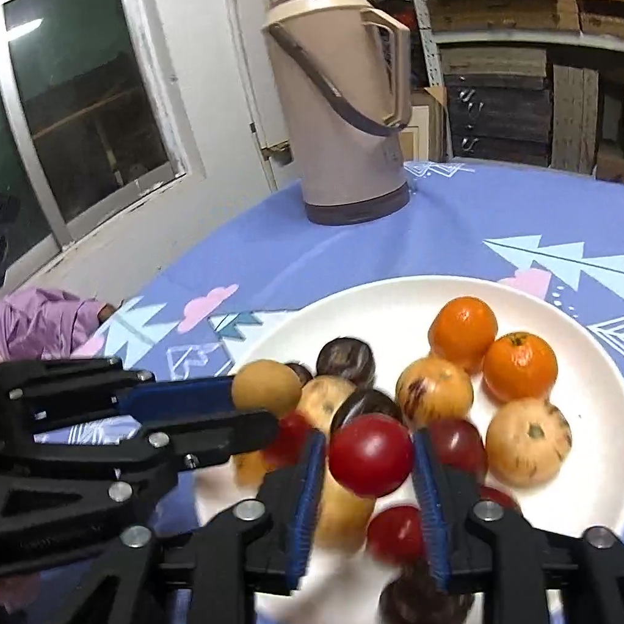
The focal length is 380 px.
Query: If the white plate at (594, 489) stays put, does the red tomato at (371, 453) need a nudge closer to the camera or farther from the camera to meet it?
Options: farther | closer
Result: farther
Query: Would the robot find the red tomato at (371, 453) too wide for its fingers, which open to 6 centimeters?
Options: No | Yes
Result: No
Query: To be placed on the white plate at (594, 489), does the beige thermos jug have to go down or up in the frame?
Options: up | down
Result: down
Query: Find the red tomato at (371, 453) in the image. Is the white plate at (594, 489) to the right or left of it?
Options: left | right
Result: right
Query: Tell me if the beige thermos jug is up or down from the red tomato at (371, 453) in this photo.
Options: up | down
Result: up
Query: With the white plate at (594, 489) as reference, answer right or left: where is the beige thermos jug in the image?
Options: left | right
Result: left
